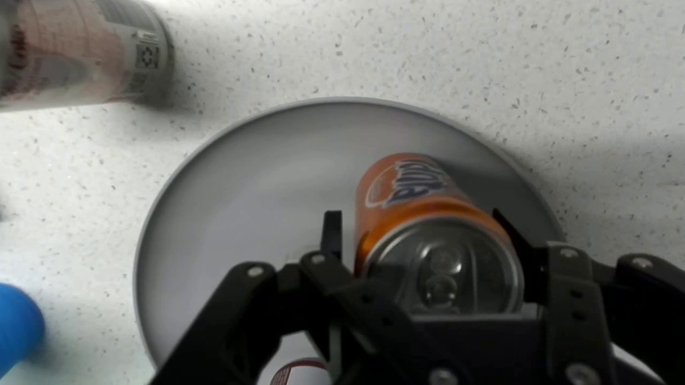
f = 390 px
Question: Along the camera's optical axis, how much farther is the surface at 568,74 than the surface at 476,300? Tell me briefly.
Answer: Approximately 3.2 in.

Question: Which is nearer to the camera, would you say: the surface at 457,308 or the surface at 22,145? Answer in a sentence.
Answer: The surface at 457,308 is in front.

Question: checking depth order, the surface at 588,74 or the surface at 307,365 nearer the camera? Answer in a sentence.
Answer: I'd say the surface at 588,74.

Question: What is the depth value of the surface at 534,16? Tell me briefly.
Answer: 8.0 in or so.

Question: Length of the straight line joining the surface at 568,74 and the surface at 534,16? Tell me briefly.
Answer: Approximately 1.4 in.

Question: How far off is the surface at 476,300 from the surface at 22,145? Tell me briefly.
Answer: Roughly 10.7 in in a straight line.

